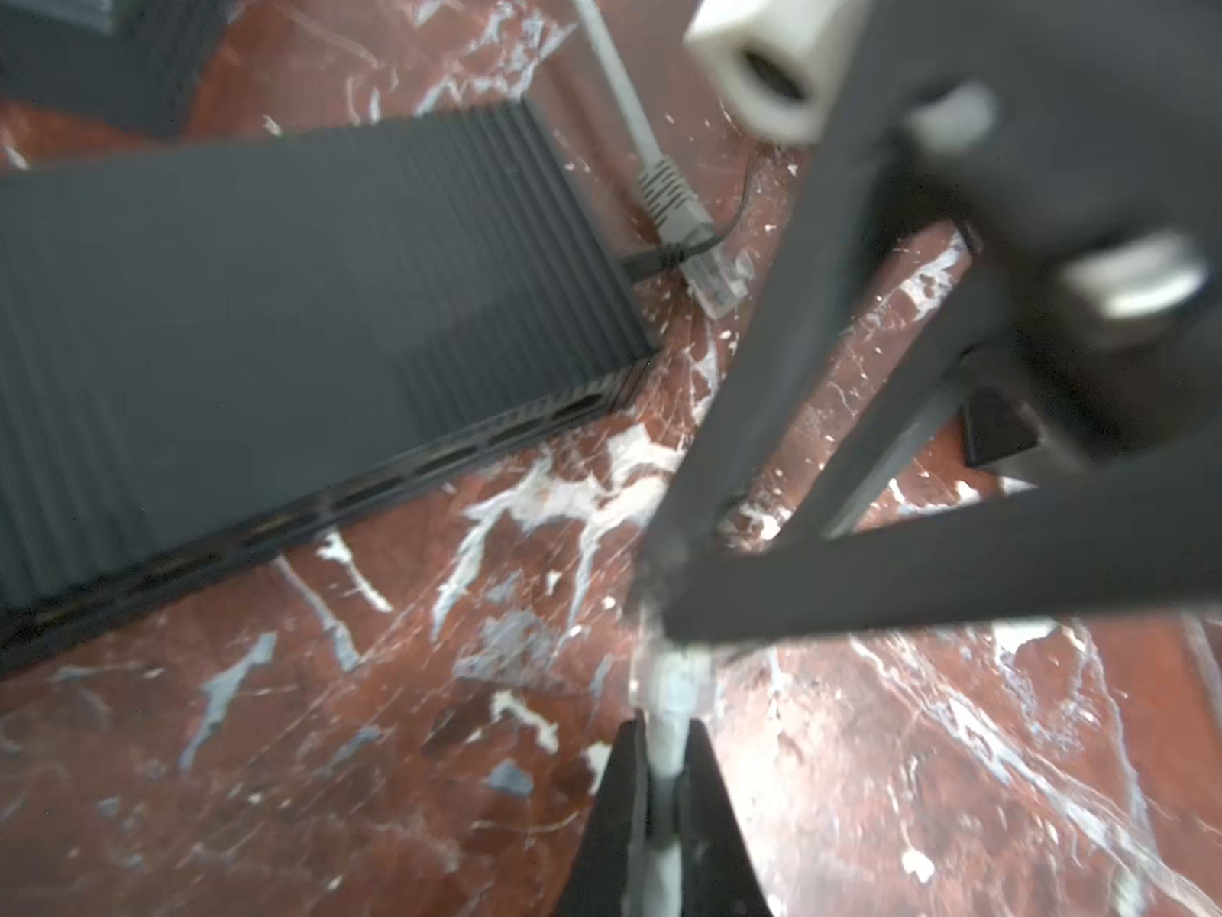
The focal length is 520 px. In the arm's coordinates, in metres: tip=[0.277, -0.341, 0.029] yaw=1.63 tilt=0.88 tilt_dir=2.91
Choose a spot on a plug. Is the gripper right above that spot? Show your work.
Plug: pixel (667, 675)
Where the gripper would land: (628, 741)
Gap right in the image ~ -0.004 m
Gap up in the image ~ 0.012 m
Image right, in the arm's axes = (cos(yaw), sin(yaw)) = (cos(1.63), sin(1.63)) = (-0.059, 0.998)
Image up, in the arm's axes = (-sin(yaw), cos(yaw)) = (-0.998, -0.059)
Move = gap right * image right + gap up * image up = -0.004 * (-0.059, 0.998) + 0.012 * (-0.998, -0.059) = (-0.012, -0.005) m
Goal = tip + move = (0.277, -0.341) + (-0.012, -0.005) = (0.265, -0.346) m
Length of the move = sqrt((-0.012)**2 + (-0.005)**2) = 0.013 m
Lined up (within 0.02 m)? 0.013 < 0.02, so yes
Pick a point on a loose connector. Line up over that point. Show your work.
Loose connector: pixel (715, 278)
Where the gripper would land: (628, 741)
Gap right in the image ~ 0.019 m
Gap up in the image ~ 0.108 m
Image right, in the arm's axes = (cos(yaw), sin(yaw)) = (cos(1.63), sin(1.63)) = (-0.059, 0.998)
Image up, in the arm's axes = (-sin(yaw), cos(yaw)) = (-0.998, -0.059)
Move = gap right * image right + gap up * image up = 0.019 * (-0.059, 0.998) + 0.108 * (-0.998, -0.059) = (-0.109, 0.013) m
Goal = tip + move = (0.277, -0.341) + (-0.109, 0.013) = (0.168, -0.328) m
Length of the move = sqrt((-0.109)**2 + 0.013**2) = 0.110 m
Lined up before moving (within 0.02 m)? 0.110 >= 0.02, so no
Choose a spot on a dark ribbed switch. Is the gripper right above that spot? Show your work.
Dark ribbed switch: pixel (251, 318)
Where the gripper would land: (628, 741)
Gap right in the image ~ -0.075 m
Gap up in the image ~ 0.066 m
Image right, in the arm's axes = (cos(yaw), sin(yaw)) = (cos(1.63), sin(1.63)) = (-0.059, 0.998)
Image up, in the arm's axes = (-sin(yaw), cos(yaw)) = (-0.998, -0.059)
Move = gap right * image right + gap up * image up = -0.075 * (-0.059, 0.998) + 0.066 * (-0.998, -0.059) = (-0.061, -0.079) m
Goal = tip + move = (0.277, -0.341) + (-0.061, -0.079) = (0.216, -0.420) m
Length of the move = sqrt((-0.061)**2 + (-0.079)**2) = 0.100 m
Lined up (within 0.02 m)? 0.100 >= 0.02, so no
